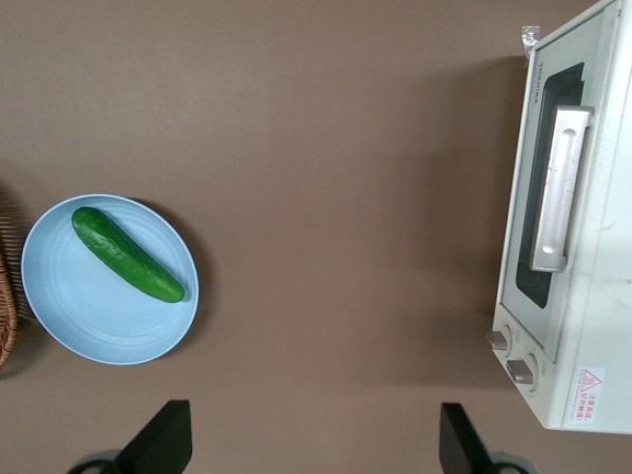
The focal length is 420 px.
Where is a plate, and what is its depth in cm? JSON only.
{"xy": [93, 312], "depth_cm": 56.5}
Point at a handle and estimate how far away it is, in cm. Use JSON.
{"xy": [571, 122], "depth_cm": 33.2}
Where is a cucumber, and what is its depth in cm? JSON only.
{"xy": [105, 239], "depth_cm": 50.6}
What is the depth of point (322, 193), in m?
0.535
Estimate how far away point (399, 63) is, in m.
0.500
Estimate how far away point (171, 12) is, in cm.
49.0
